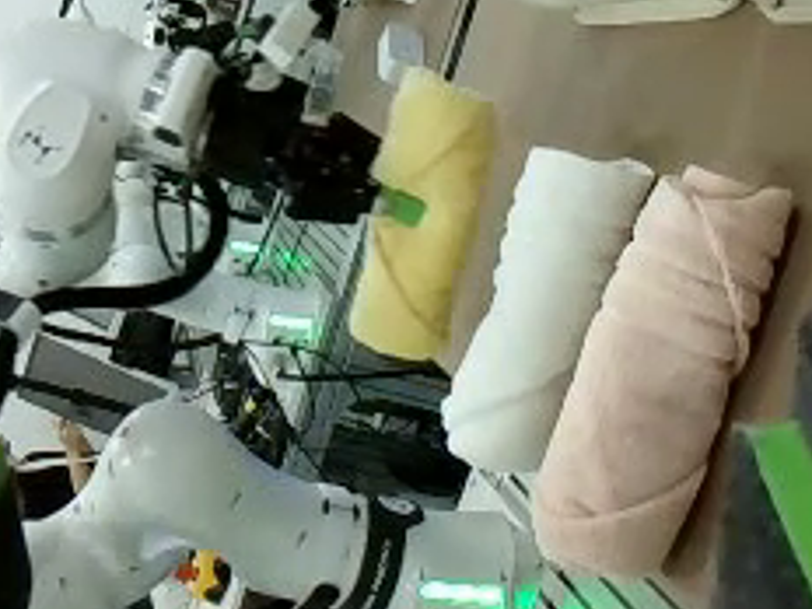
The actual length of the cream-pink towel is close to 21cm.
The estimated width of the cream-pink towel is 8cm.
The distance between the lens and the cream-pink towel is 62cm.
